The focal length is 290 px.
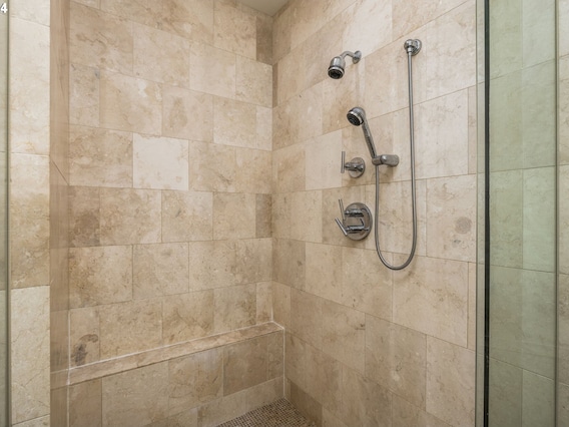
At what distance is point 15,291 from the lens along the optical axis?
76 centimetres

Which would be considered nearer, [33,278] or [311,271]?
[33,278]

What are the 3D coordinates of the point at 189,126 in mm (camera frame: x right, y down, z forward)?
(-597, -546, 1824)

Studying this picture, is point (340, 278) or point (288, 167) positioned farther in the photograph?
point (288, 167)

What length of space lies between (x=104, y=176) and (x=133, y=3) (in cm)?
101

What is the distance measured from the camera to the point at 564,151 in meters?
0.60

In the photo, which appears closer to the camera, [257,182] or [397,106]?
[397,106]

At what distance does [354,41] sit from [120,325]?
1974mm

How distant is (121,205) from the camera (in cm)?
161

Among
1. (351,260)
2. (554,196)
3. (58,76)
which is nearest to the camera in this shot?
(554,196)

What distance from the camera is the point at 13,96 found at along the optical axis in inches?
29.6

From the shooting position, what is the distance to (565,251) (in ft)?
1.94

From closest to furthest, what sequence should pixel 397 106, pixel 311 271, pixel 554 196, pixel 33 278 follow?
pixel 554 196 < pixel 33 278 < pixel 397 106 < pixel 311 271

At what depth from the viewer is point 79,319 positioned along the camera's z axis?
1492 mm

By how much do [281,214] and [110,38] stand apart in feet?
4.67

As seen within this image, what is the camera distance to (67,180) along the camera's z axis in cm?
143

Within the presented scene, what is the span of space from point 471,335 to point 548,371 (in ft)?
1.53

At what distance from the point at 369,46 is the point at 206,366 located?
197 cm

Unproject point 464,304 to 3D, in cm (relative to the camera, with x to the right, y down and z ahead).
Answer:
(65, 33, 106)

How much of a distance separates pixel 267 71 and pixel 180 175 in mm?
1029

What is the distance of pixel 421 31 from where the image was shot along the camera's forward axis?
1193 mm

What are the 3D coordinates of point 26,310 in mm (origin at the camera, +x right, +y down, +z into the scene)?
(-692, 259, 773)

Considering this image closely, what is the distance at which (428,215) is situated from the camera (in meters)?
1.17
